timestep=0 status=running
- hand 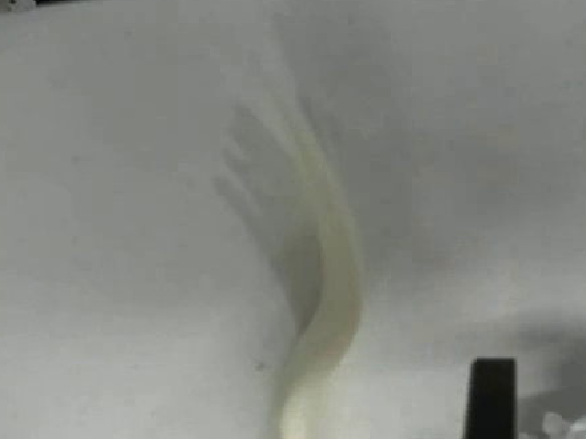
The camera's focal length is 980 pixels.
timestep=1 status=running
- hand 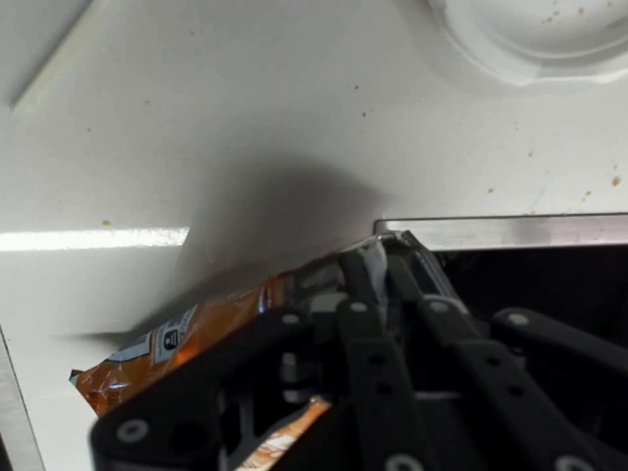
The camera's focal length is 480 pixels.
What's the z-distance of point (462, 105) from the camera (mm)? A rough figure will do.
215 millimeters
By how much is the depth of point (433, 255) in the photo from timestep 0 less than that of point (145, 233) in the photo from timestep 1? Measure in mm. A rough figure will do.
30 millimeters
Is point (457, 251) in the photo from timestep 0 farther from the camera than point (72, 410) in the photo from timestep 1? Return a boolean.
false
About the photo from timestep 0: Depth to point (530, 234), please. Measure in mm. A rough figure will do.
185 millimeters
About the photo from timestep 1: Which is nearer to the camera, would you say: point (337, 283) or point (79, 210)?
point (337, 283)
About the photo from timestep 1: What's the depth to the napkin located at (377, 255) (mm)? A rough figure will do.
165 millimeters
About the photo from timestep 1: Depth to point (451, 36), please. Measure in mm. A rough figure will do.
188 millimeters
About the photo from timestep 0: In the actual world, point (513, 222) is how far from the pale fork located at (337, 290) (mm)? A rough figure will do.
36 millimeters
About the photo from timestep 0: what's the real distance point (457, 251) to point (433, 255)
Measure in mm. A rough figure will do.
5 millimeters
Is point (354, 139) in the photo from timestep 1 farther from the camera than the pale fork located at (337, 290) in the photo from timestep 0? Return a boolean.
true
